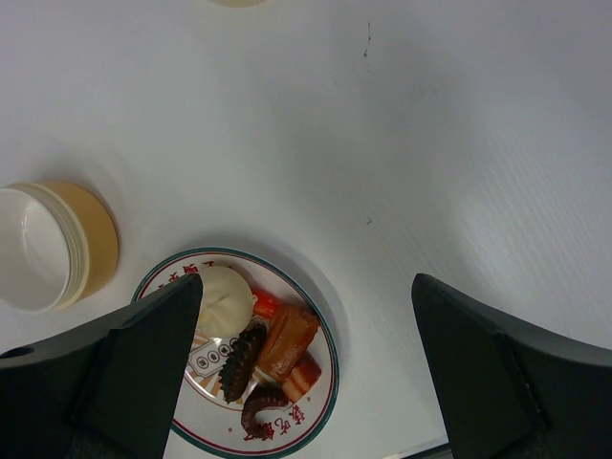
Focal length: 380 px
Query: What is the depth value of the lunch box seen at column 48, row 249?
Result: around 36.1 cm
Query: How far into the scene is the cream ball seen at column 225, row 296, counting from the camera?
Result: around 28.2 cm
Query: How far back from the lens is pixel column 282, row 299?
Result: around 30.6 cm
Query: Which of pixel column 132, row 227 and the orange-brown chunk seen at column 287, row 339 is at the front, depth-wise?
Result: the orange-brown chunk seen at column 287, row 339
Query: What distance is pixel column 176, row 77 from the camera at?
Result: around 30.7 cm
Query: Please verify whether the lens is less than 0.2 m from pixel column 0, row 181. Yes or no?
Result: no
